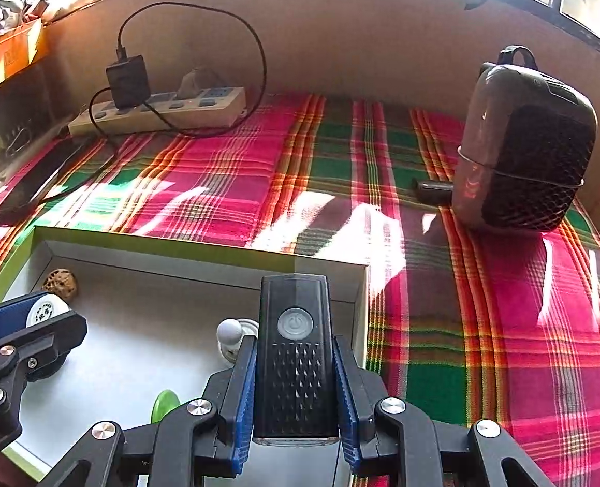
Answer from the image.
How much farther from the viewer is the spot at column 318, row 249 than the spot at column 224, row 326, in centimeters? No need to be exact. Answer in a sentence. The camera's distance to the spot at column 318, row 249 is greater than its distance to the spot at column 224, row 326 by 8 cm.
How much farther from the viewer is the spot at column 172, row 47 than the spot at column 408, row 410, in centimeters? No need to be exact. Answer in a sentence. The camera's distance to the spot at column 172, row 47 is greater than its distance to the spot at column 408, row 410 by 30 cm.
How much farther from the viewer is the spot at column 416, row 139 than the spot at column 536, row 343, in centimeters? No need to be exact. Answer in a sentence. The camera's distance to the spot at column 416, row 139 is greater than its distance to the spot at column 536, row 343 by 17 cm.
